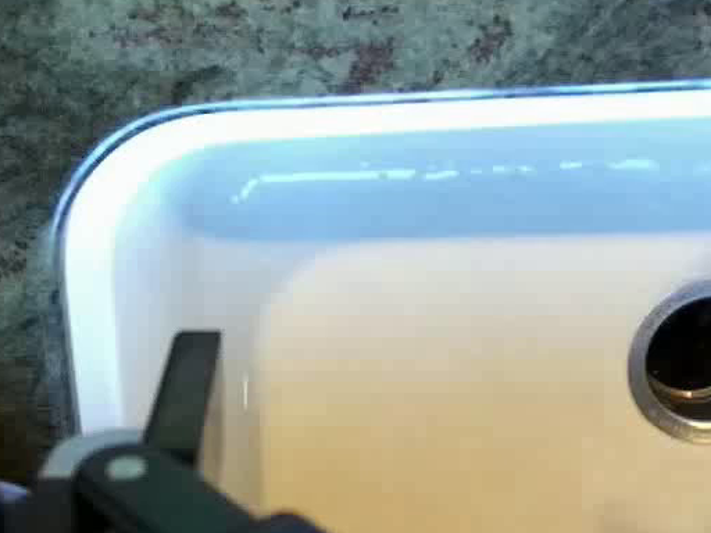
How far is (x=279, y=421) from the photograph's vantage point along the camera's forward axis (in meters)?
0.644

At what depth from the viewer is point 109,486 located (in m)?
0.111

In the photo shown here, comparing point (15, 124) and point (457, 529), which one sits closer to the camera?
point (15, 124)

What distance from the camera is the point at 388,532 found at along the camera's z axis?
2.188 ft

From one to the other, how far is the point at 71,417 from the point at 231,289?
0.194 metres

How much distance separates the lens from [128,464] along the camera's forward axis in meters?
0.115

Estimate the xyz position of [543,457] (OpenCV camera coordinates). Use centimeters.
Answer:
(11.9, 12.2, 65.8)

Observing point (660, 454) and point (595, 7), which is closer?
point (595, 7)

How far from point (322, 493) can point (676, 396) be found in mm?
239

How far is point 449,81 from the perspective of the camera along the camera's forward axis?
15.54 inches

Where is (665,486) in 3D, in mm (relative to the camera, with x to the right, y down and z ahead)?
(199, 142, 669)

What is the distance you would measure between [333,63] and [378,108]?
2.6 cm

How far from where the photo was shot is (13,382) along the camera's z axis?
42.9 cm

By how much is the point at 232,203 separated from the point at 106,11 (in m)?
0.220

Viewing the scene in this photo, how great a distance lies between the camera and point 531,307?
62.9cm

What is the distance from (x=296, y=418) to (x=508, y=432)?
5.32 inches

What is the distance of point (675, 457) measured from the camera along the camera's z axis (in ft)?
2.178

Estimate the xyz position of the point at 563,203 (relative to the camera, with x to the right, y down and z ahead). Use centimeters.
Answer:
(12.1, -3.7, 60.7)

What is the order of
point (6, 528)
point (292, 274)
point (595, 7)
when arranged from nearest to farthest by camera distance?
point (6, 528)
point (595, 7)
point (292, 274)

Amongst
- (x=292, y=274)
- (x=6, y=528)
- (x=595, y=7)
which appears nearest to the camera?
(x=6, y=528)

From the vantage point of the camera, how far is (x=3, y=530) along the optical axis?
0.355 feet

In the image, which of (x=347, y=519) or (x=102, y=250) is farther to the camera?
(x=347, y=519)

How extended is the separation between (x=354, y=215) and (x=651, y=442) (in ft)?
0.796
